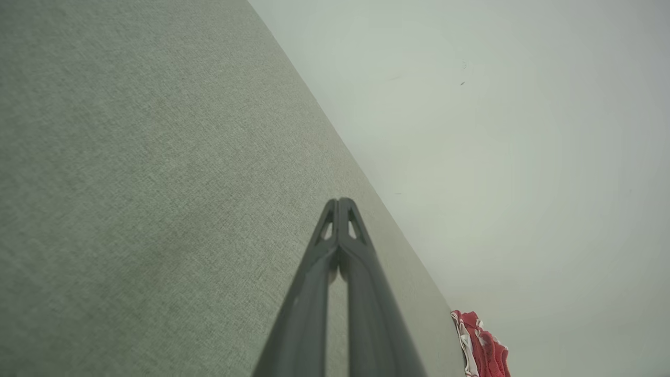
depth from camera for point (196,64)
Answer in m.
About 0.230 meters.
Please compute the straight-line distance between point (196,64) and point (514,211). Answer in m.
About 0.801 meters.
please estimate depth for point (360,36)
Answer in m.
About 0.541 meters.
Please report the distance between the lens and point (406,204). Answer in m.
About 0.732 meters.
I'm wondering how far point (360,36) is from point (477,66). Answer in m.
About 0.261 meters.
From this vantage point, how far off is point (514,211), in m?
About 0.698 meters.
